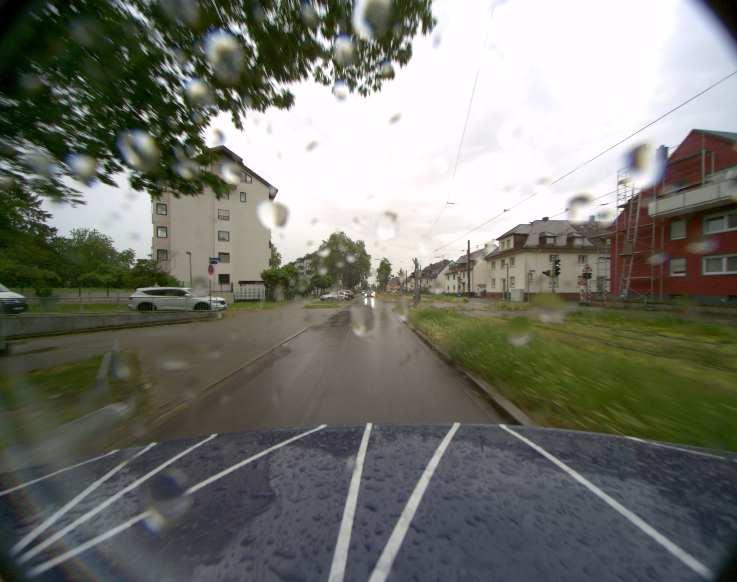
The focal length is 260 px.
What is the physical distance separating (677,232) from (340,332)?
25.6 meters

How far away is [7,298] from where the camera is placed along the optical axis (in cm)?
1411

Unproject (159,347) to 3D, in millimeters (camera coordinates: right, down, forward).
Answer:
(-6198, 1598, 7638)

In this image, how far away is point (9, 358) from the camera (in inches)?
236

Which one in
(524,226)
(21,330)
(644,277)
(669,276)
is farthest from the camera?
(524,226)

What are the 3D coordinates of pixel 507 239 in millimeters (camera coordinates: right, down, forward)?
(20116, -7995, 37835)

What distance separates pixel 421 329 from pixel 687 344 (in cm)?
817

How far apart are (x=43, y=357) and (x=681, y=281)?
32.9 meters

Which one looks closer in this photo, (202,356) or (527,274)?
(202,356)

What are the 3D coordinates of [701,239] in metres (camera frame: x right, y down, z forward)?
(22.33, -3.65, 17.42)

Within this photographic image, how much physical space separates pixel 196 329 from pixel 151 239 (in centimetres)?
2743

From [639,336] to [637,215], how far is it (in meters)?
18.5

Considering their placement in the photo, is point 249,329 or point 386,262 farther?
point 386,262

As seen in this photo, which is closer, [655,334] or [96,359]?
[96,359]

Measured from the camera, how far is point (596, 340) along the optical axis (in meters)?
8.72

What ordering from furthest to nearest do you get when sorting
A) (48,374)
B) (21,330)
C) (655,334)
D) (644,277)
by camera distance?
1. (644,277)
2. (21,330)
3. (655,334)
4. (48,374)

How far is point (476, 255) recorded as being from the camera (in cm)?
6378

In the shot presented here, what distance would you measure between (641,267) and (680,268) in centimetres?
246

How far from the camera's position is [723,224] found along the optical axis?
54.2ft

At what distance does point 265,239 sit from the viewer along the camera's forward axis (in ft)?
117

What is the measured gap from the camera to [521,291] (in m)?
33.4

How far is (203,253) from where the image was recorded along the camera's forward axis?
32126 millimetres

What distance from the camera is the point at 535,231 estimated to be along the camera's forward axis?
3606 centimetres
